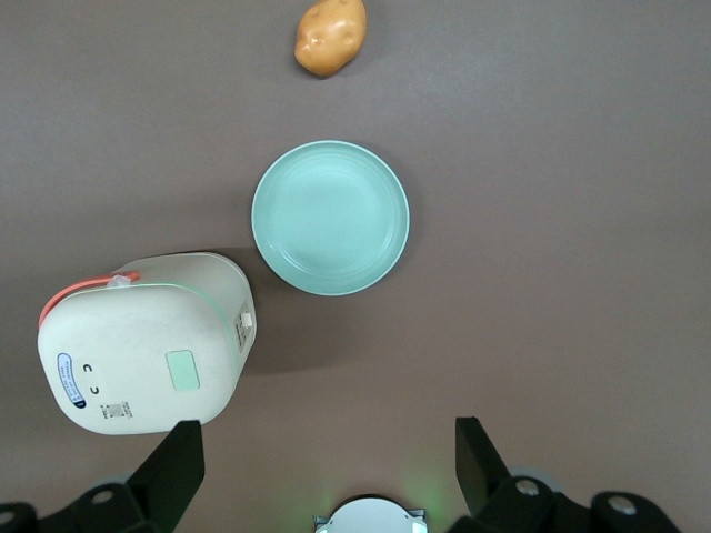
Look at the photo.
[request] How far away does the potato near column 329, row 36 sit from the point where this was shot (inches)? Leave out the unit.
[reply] 18.0
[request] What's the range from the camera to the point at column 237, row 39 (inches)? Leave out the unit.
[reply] 19.7
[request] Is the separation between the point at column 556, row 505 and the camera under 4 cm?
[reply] Nope
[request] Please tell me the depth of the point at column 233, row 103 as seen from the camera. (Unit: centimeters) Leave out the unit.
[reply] 52.3
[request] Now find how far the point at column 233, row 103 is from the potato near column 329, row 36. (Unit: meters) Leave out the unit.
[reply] 0.147
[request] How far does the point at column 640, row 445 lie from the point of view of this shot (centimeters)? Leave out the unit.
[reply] 68.6
